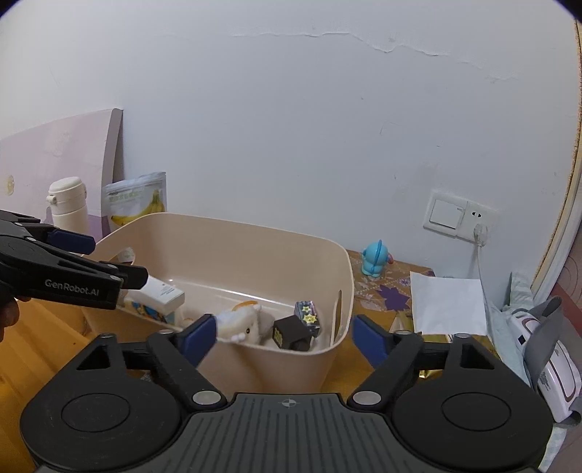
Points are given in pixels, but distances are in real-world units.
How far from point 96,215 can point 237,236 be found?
0.52 meters

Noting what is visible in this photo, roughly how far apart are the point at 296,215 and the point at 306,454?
0.57 meters

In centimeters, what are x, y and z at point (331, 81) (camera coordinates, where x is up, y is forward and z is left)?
(34.5, 45.0, -8.6)

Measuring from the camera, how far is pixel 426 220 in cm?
53.0

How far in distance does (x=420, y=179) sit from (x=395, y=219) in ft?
0.34

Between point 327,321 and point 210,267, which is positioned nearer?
point 327,321

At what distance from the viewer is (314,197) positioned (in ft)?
1.87

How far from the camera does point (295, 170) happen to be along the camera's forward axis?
552mm

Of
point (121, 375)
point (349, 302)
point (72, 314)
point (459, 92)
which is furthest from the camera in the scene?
point (459, 92)

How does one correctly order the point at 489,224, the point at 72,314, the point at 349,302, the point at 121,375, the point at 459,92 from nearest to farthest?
the point at 121,375, the point at 349,302, the point at 72,314, the point at 459,92, the point at 489,224

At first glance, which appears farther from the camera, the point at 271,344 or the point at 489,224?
the point at 489,224

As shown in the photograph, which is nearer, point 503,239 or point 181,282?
point 181,282

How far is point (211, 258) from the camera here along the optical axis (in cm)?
39.6

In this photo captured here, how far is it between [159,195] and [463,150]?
0.61 metres

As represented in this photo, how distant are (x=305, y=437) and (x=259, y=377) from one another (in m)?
0.17

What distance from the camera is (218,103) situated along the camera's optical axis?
1.691 feet

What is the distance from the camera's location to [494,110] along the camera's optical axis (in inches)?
15.08

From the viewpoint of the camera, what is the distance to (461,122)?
42.0 cm

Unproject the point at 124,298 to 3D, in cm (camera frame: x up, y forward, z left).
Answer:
(-4.7, 26.7, 18.5)

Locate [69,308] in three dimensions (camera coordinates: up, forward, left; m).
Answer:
(-0.081, 0.325, 0.347)

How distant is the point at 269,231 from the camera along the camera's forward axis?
363mm

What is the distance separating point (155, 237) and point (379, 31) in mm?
563

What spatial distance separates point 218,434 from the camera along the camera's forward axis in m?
0.04
